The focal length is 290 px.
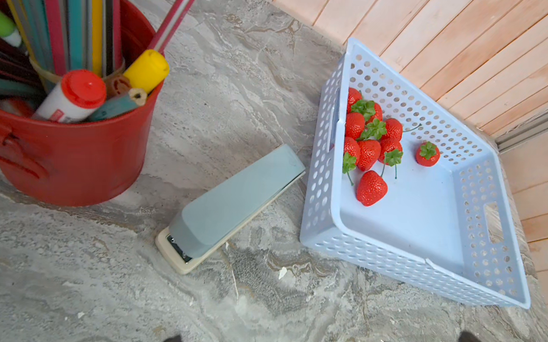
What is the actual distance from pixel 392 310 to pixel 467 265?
0.18m

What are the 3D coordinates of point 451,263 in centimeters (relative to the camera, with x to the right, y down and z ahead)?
(27.6, 13.6, 40.0)

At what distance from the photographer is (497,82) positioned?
0.57 meters

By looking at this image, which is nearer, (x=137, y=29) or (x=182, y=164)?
(x=137, y=29)

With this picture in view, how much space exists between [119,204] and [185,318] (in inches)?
4.00

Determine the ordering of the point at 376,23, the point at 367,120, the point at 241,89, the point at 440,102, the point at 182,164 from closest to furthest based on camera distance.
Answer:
the point at 182,164
the point at 241,89
the point at 367,120
the point at 376,23
the point at 440,102

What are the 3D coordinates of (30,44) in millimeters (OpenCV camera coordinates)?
(-122, -61, 171)

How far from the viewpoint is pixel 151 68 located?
6.57 inches

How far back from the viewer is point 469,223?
1.412ft

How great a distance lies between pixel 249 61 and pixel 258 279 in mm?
251

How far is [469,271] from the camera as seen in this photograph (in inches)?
15.77

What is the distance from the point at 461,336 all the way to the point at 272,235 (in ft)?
0.74

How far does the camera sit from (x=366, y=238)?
243 millimetres

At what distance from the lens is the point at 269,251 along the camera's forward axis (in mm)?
290

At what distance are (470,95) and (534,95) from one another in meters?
0.15

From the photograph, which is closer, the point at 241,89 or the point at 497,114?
the point at 241,89

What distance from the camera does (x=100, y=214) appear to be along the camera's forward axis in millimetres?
246

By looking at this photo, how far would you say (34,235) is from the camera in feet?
0.74

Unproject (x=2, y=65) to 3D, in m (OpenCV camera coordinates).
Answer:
(-0.139, -0.051, 0.176)

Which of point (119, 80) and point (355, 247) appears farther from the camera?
point (355, 247)

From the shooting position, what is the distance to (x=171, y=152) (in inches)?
11.39

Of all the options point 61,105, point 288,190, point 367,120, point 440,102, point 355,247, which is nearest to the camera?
point 61,105

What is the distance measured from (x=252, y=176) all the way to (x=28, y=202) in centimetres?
15.6
